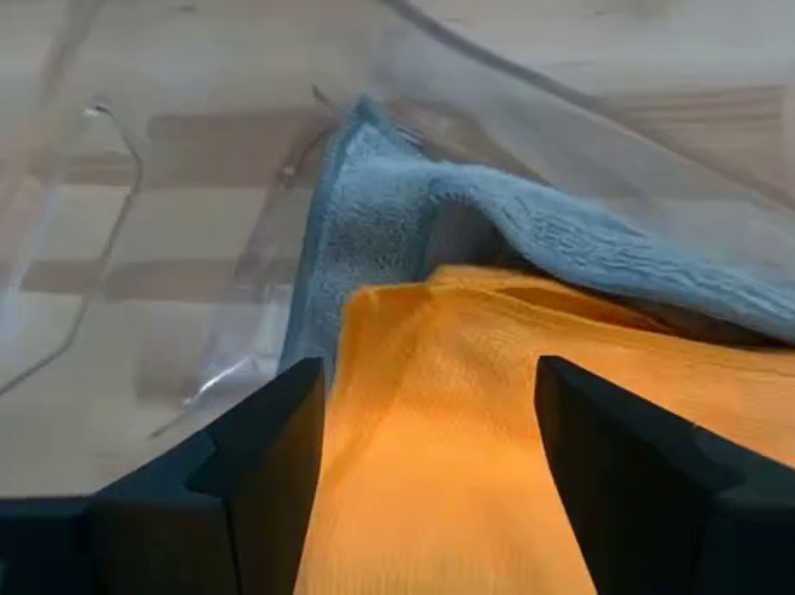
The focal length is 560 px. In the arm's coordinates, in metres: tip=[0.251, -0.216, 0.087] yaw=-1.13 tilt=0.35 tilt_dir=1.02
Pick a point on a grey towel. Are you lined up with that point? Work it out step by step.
Grey towel: at (580, 247)
Where the gripper would land: (456, 334)
Error right in the picture: about 0.035 m
Error up in the picture: about 0.025 m
Picture right, in the arm's axes = (cos(yaw), sin(yaw)) = (cos(-1.13), sin(-1.13)) = (0.427, -0.904)
Picture up, in the arm's axes = (-sin(yaw), cos(yaw)) = (0.904, 0.427)
Move = error right * picture right + error up * picture up = 0.035 * (0.427, -0.904) + 0.025 * (0.904, 0.427) = (0.038, -0.021) m
Target = tip + move = (0.251, -0.216) + (0.038, -0.021) = (0.289, -0.237) m
Distance to move = sqrt(0.038^2 + (-0.021)^2) = 0.043 m
Lined up (within 0.02 m)? 0.043 >= 0.02, so no
